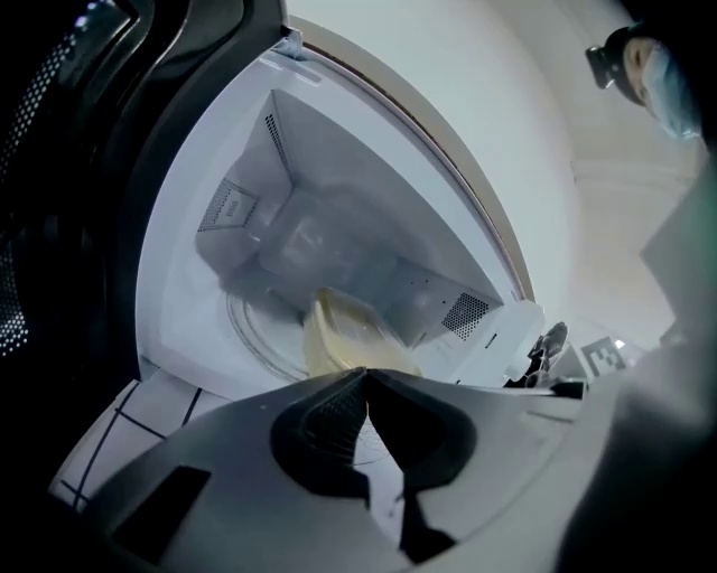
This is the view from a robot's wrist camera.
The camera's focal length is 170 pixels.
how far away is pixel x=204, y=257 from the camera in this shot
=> Approximately 5.5 in
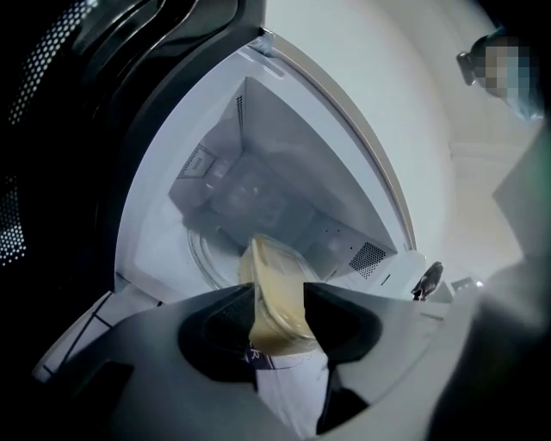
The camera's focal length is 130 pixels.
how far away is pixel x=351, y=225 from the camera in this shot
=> Approximately 9.8 in
